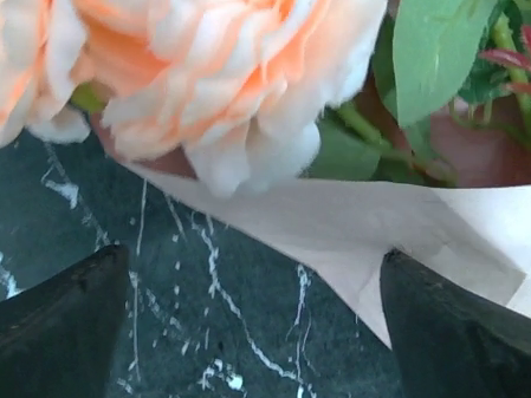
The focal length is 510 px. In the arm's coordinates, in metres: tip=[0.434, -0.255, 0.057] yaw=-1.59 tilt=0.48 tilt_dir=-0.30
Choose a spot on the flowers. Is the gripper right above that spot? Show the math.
Flowers: pixel (218, 38)
Where the gripper would land: (241, 213)
Error right in the image ≈ -0.010 m
Error up in the image ≈ 0.067 m
Image right, in the arm's axes = (cos(yaw), sin(yaw)) = (cos(-1.59), sin(-1.59)) = (-0.019, -1.000)
Image up, in the arm's axes = (-sin(yaw), cos(yaw)) = (1.000, -0.019)
Move = error right × image right + error up × image up = -0.010 × (-0.019, -1.000) + 0.067 × (1.000, -0.019) = (0.067, 0.009) m
Target = tip + move = (0.434, -0.255) + (0.067, 0.009) = (0.501, -0.246) m
Length of the move = √(0.067² + 0.009²) = 0.068 m
Lined up (within 0.02 m)? 0.068 ≥ 0.02, so no
